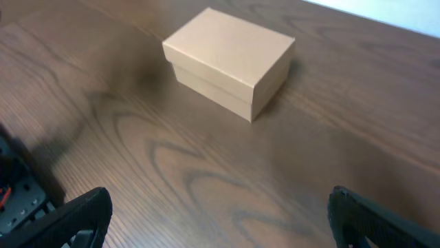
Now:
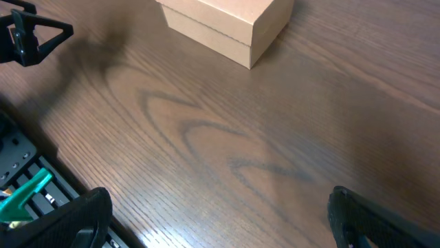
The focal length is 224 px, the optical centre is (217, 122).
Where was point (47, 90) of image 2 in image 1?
[61, 136]
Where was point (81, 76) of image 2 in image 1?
[94, 124]
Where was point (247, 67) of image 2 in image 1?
[249, 120]
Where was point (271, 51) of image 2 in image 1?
[271, 106]
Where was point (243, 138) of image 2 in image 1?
[245, 190]
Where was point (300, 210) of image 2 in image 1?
out of view
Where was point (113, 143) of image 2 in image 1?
[120, 191]
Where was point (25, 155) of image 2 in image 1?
[34, 201]
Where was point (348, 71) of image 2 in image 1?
[342, 126]
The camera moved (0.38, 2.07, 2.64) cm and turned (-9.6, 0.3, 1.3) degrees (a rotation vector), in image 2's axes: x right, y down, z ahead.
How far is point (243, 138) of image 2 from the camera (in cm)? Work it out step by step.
Same point in image 1: (245, 190)
Lens distortion: small
With the camera's turn undone = (245, 190) rotated by (9.6, -0.3, -1.3) degrees = (244, 150)
Disparity in y = 150 − 138 = 12 px
Pixels from centre = 150 − 122 = 28 px
Depth = (focal length × move down − pixels from centre × move ahead) / disparity = (224 × 2.07 − 28 × 2.64) / 12 = (463.68 − 73.92) / 12 = 389.76 / 12 = 32.5 cm
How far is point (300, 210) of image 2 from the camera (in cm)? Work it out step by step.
Same point in image 1: out of view, so can't triangulate
Depth ≈ 28.8 cm
